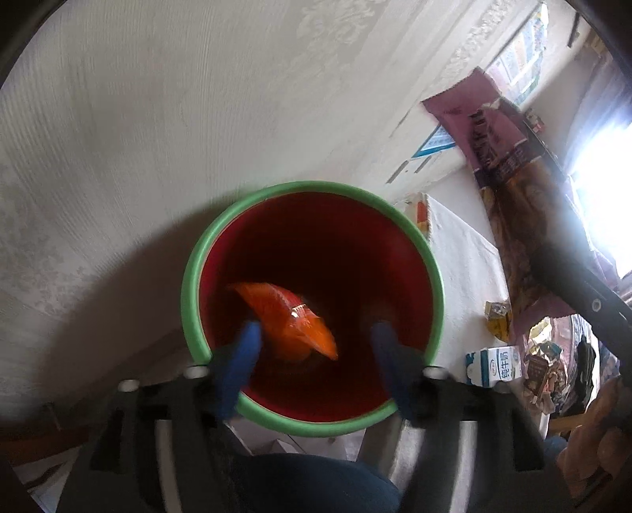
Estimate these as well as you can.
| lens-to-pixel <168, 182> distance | 15.5 cm. |
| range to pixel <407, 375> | 7.5 cm. |
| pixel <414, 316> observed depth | 24.4 cm. |
